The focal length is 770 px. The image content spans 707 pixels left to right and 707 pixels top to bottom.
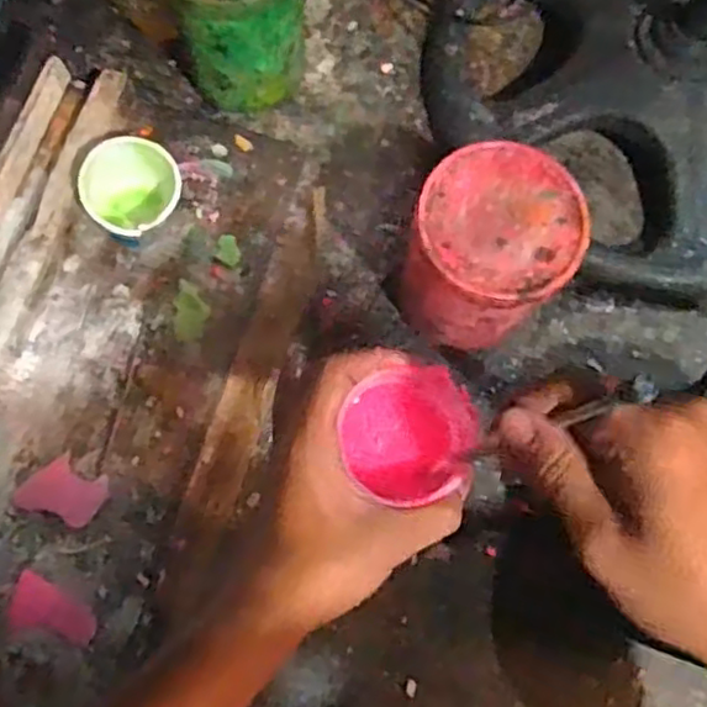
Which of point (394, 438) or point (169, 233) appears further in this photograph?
point (169, 233)

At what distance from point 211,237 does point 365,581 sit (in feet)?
1.510

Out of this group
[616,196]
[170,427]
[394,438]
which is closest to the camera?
[394,438]

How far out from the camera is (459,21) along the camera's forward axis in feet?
2.630

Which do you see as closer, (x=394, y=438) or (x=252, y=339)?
(x=394, y=438)

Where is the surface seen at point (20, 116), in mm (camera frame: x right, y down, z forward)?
(-338, -240, 747)

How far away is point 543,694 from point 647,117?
547mm

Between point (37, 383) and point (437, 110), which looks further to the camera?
point (437, 110)

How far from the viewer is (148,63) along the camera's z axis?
84.2 cm

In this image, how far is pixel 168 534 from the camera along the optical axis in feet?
2.329

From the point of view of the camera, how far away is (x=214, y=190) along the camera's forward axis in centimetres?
78.3

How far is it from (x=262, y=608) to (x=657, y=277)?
1.836 ft

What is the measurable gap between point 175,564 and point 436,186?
40.6cm

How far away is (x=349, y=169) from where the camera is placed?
32.77 inches

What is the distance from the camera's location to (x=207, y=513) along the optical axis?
2.392 feet

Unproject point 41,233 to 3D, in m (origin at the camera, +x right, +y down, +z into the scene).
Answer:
(-0.300, -0.116, 0.719)

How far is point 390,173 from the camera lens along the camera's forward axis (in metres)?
0.827

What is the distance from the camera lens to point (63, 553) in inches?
27.19

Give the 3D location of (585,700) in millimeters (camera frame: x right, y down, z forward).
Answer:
(197, 294, 707)

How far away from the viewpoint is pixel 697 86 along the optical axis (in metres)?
0.762

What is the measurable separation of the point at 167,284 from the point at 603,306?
436 mm

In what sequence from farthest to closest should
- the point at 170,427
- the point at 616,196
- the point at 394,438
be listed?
the point at 616,196 > the point at 170,427 > the point at 394,438

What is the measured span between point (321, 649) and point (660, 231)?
1.698ft
